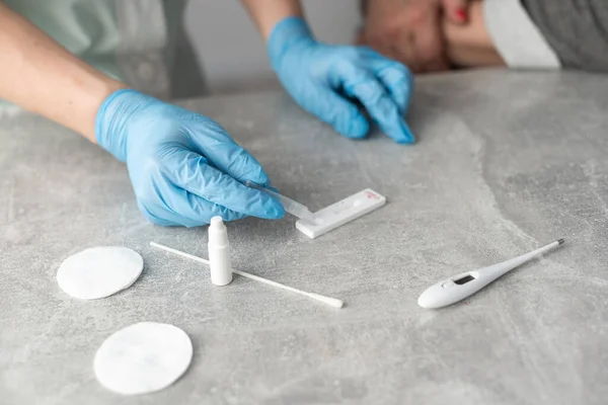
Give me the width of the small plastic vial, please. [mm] 13mm
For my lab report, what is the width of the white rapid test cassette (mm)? 17mm
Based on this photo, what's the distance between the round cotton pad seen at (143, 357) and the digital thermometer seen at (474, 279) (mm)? 222mm
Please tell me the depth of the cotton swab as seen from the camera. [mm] 661mm
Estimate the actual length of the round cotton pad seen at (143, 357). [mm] 62mm
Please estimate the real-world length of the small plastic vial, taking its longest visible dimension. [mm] 45mm
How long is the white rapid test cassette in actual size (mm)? 67mm
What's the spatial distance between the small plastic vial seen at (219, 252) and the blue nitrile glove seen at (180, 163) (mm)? 81mm
